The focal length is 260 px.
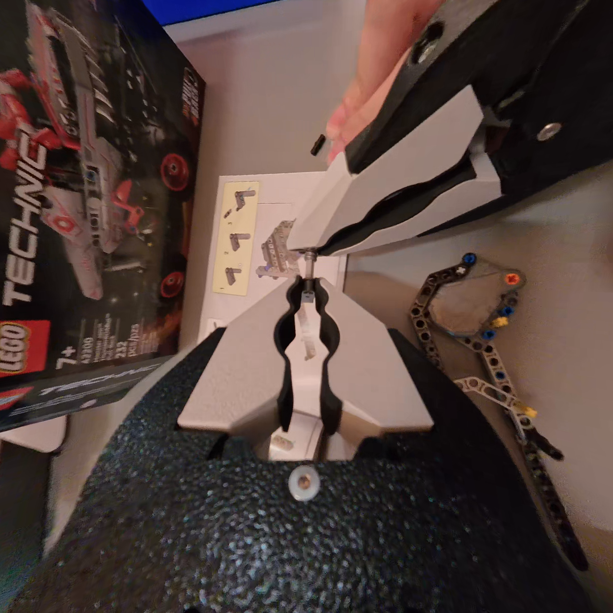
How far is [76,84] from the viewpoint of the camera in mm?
150

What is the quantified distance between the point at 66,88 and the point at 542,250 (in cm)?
30.2

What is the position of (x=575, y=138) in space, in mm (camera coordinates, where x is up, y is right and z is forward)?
(57, 91, 87)

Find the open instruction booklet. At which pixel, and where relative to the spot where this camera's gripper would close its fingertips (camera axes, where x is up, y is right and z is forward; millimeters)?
(278, 205), offset (72, -24, 68)

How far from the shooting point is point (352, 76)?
20.5 cm

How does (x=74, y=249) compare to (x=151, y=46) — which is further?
(x=151, y=46)

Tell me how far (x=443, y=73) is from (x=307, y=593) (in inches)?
4.48

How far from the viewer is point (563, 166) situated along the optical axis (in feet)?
0.323

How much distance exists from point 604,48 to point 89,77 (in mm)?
238

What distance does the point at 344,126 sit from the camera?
113 millimetres

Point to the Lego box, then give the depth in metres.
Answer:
[83, 199], 0.159 metres

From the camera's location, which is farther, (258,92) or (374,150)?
(258,92)

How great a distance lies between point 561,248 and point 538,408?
4.03 inches

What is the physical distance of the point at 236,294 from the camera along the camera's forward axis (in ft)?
0.754

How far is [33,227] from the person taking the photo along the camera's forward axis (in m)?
0.139

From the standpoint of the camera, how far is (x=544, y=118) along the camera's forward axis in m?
0.079

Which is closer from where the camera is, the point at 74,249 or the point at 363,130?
the point at 363,130

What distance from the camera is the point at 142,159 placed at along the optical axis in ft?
0.631

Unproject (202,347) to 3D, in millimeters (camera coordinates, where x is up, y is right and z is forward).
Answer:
(-14, -35, 87)

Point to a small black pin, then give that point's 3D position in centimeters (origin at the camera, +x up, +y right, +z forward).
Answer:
(317, 145), at (13.0, 0.9, 20.7)
